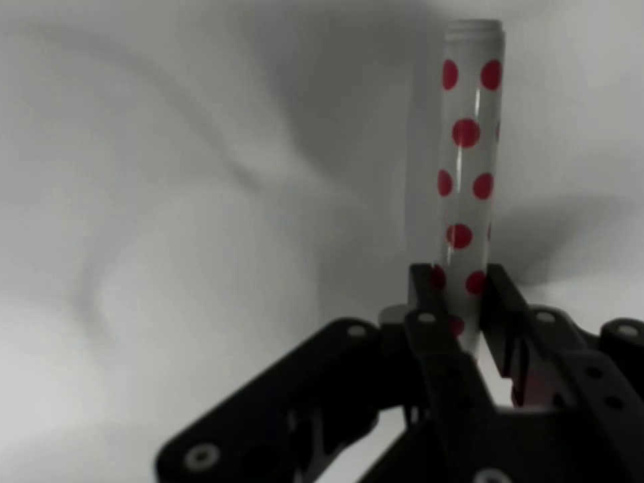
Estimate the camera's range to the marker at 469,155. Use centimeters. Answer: 13.6 cm or so.
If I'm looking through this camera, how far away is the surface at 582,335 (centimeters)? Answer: Estimated at 12.3 cm.
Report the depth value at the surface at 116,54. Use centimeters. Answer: Maybe 16.9 cm.
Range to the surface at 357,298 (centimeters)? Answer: Roughly 18.5 cm.
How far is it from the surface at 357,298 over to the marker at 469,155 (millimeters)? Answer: Just about 73 mm.
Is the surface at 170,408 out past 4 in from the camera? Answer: yes
